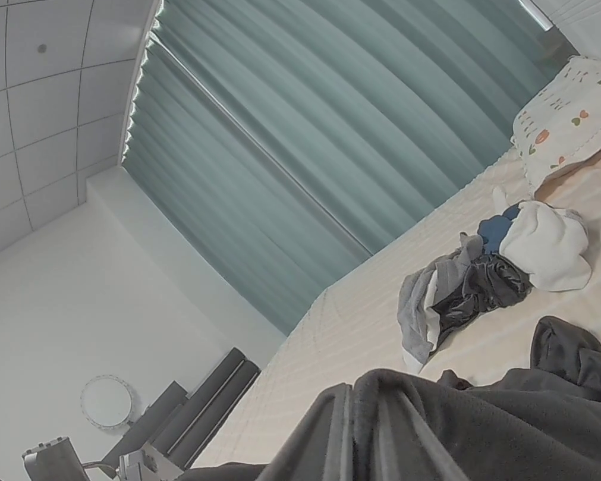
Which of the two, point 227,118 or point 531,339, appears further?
point 227,118

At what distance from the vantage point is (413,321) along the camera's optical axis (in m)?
0.581

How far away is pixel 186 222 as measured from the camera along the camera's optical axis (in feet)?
10.600

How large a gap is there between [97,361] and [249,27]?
3.117 meters

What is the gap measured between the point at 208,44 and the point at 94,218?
96.35 inches

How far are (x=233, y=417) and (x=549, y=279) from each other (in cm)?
146.1

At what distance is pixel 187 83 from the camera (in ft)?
7.439

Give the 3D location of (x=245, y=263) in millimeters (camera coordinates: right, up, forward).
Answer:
(-547, -229, 3052)

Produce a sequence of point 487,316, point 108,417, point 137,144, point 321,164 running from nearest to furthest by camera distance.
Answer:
1. point 487,316
2. point 321,164
3. point 108,417
4. point 137,144

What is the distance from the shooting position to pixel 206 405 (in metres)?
2.622

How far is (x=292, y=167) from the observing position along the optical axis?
216.6 centimetres

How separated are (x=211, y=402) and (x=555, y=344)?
2948 mm

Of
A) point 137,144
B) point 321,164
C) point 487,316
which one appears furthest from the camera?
point 137,144

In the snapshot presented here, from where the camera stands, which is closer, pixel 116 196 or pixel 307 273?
pixel 307 273

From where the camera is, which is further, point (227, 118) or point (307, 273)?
point (307, 273)

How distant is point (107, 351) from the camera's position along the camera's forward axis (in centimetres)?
272.7

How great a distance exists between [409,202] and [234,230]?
166.2 cm

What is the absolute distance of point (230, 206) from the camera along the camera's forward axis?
2726mm

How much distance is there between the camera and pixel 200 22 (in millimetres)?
1926

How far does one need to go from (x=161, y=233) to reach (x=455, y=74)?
309.7 cm

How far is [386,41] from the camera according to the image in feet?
4.647

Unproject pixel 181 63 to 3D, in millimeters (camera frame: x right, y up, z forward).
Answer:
(-992, 1383, 2198)

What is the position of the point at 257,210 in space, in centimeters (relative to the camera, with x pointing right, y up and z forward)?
(-36.4, 24.9, 257.6)
